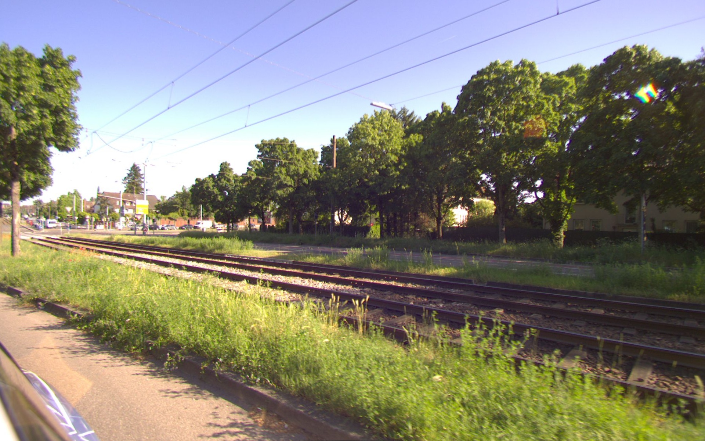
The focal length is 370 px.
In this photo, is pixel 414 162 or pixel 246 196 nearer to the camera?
pixel 414 162

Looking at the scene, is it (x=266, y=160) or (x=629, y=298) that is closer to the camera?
(x=629, y=298)

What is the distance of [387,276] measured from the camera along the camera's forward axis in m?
11.1

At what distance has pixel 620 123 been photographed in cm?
1872

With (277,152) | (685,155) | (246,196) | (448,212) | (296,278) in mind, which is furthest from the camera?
(246,196)

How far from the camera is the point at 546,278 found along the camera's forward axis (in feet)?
30.5

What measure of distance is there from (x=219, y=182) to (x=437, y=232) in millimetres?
37816

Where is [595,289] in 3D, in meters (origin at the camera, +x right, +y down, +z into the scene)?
(5.53, 1.52, 8.15)

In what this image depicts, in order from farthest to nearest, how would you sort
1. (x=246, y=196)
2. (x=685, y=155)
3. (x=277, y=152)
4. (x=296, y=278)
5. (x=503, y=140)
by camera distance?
(x=246, y=196) → (x=277, y=152) → (x=503, y=140) → (x=685, y=155) → (x=296, y=278)

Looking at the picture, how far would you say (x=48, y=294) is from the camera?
6.97m

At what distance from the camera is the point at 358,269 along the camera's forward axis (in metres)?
12.9

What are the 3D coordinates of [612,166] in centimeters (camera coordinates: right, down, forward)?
(1571, -302, 2168)

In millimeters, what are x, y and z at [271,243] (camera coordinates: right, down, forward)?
(-8063, 2491, 39353)

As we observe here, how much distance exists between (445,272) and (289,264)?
279 inches

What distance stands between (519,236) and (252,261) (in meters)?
29.8

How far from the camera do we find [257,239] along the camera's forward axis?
141 ft

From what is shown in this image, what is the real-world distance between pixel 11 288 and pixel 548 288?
40.9ft

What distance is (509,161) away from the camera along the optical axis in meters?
24.3

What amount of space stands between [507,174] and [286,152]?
28.2 m

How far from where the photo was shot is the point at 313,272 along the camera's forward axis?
13.4 m

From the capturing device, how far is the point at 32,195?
72.9 ft

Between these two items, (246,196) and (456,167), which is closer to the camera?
(456,167)

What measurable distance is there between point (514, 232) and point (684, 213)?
13.7m
